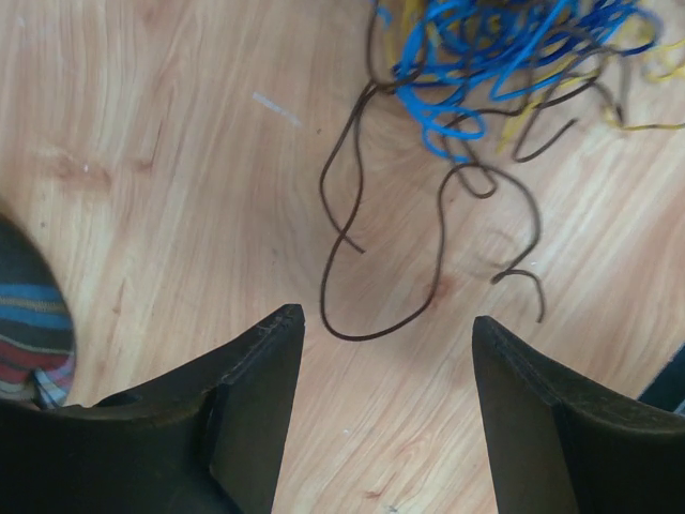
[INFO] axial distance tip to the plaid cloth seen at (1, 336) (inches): 1.1
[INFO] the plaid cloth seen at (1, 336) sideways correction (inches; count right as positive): -7.3
